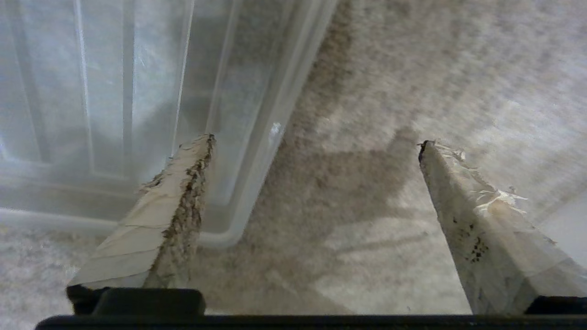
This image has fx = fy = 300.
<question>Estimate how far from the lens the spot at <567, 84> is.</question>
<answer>About 13.7cm from the camera.</answer>
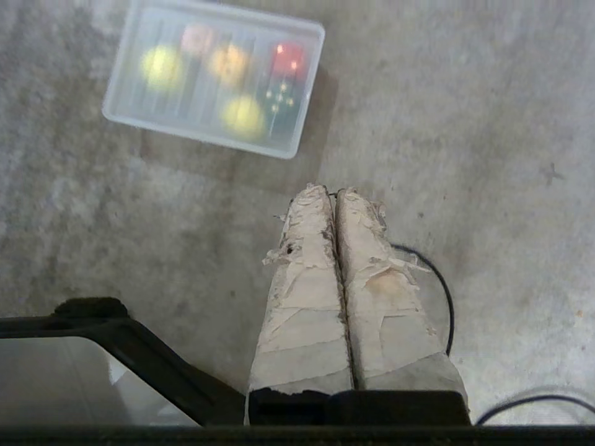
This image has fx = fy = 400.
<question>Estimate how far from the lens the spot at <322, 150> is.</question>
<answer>About 58.0cm from the camera.</answer>
